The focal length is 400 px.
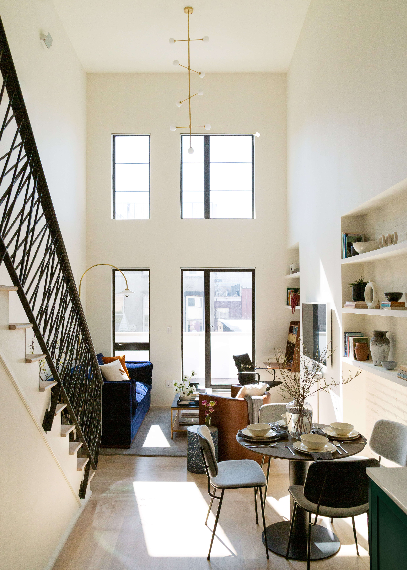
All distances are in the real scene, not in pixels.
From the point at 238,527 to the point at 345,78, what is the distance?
13.7 feet

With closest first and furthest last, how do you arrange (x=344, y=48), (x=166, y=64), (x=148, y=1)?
(x=344, y=48), (x=148, y=1), (x=166, y=64)

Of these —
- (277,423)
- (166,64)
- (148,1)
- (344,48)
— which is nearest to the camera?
(277,423)

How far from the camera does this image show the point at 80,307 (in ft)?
11.1

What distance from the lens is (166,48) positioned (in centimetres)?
638

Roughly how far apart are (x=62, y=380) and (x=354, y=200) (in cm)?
298

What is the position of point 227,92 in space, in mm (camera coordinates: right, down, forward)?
(416, -3401, 7062)

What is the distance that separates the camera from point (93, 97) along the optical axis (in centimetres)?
706

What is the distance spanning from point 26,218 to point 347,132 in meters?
3.08

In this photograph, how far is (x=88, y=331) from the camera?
139 inches

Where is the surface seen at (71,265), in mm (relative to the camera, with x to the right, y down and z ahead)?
(-2073, -308, 6277)

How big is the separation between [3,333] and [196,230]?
200 inches

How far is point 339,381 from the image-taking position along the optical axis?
4.23 m

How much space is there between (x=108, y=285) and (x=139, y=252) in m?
0.80

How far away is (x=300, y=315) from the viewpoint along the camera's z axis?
582cm

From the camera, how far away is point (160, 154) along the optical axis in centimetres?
707

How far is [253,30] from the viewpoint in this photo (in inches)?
234

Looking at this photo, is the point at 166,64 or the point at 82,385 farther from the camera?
the point at 166,64

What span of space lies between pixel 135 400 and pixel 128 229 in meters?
3.17

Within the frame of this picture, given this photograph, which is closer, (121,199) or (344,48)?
(344,48)

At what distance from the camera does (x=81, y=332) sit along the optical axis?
11.6 feet

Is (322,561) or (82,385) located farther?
(82,385)

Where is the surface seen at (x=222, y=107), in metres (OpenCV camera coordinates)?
(0.33, -3.14, 7.06)
